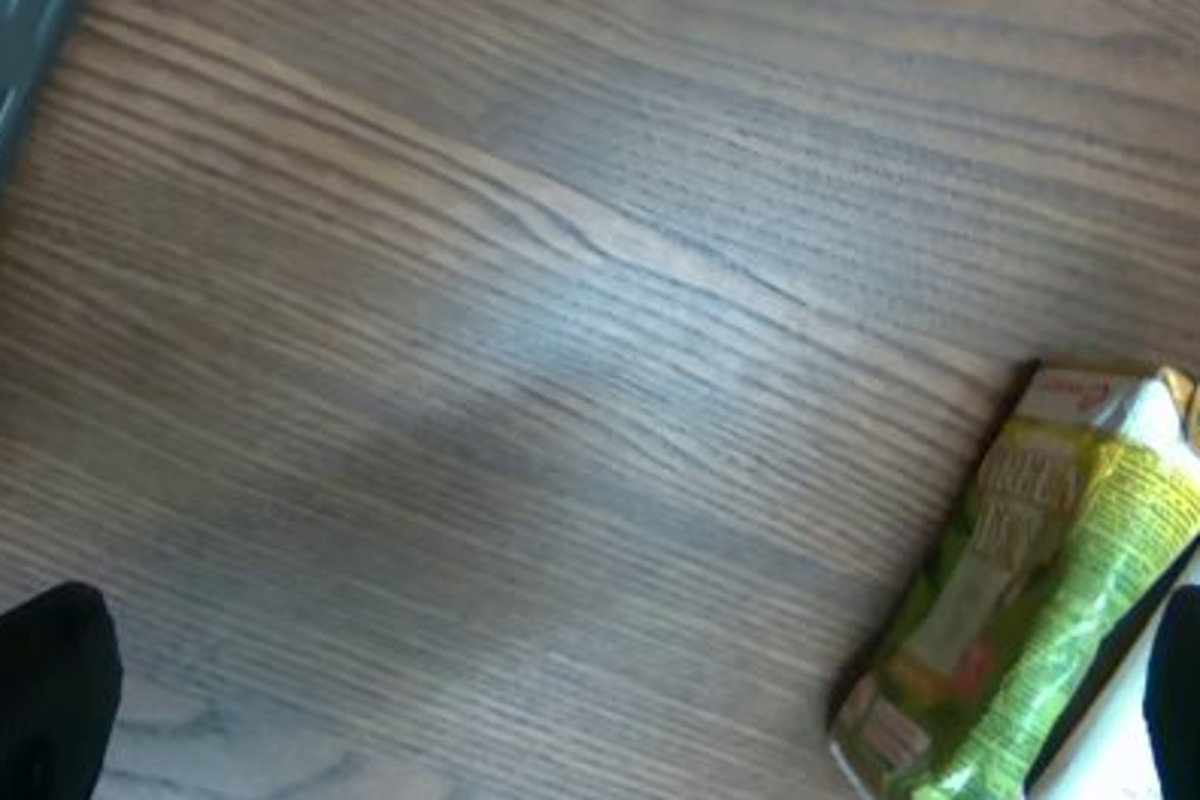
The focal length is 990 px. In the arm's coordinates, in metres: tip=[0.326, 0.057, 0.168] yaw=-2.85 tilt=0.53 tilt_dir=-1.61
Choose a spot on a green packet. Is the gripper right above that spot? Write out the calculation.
Green packet: pixel (1119, 459)
Going straight down, the gripper lands at: (494, 444)
Gap right in the image: about 0.151 m
Gap up in the image: about 0.000 m
Image right, in the arm's axes = (cos(yaw), sin(yaw)) = (cos(-2.85), sin(-2.85)) = (-0.958, -0.287)
Image up, in the arm's axes = (-sin(yaw), cos(yaw)) = (0.287, -0.958)
Move = gap right * image right + gap up * image up = 0.151 * (-0.958, -0.287) + 0.000 * (0.287, -0.958) = (-0.145, -0.043) m
Goal = tip + move = (0.326, 0.057) + (-0.145, -0.043) = (0.181, 0.014) m
Distance to move = sqrt((-0.145)^2 + (-0.043)^2) = 0.151 m
Lined up (within 0.02 m)? 0.151 >= 0.02, so no
